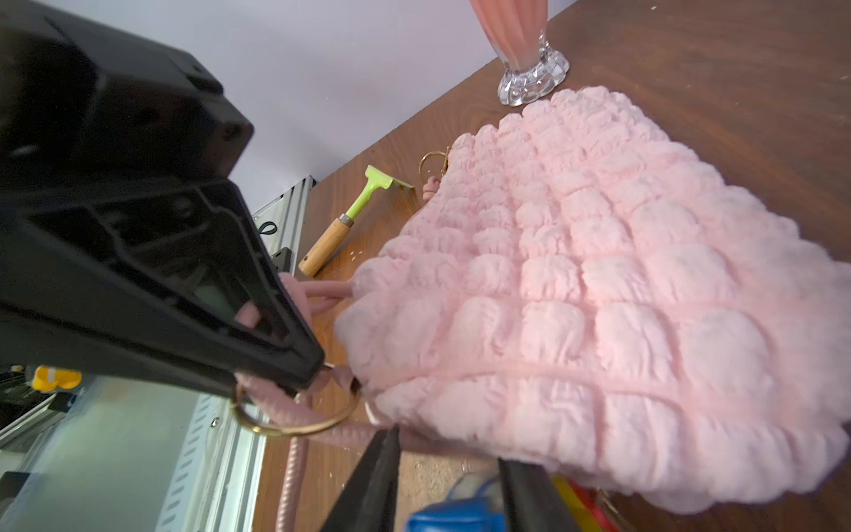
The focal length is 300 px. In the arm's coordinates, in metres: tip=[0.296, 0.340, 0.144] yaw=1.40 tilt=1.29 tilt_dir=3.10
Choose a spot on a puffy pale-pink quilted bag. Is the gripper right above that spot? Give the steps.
Puffy pale-pink quilted bag: at (575, 277)
Going straight down, the gripper lands at: (439, 436)
Gap right in the image: about 0.053 m
Gap up in the image: about 0.039 m
Image right, in the arm's axes = (cos(yaw), sin(yaw)) = (cos(1.40), sin(1.40)) = (0.170, 0.985)
Image up, in the arm's axes = (-sin(yaw), cos(yaw)) = (-0.985, 0.170)
Move = gap right * image right + gap up * image up = 0.053 * (0.170, 0.985) + 0.039 * (-0.985, 0.170) = (-0.029, 0.059) m
New position = tip + move = (0.296, 0.340) + (-0.029, 0.059) = (0.267, 0.399) m
Distance to move = sqrt((-0.029)^2 + 0.059^2) = 0.066 m
Lined up (within 0.02 m)? 0.066 >= 0.02, so no
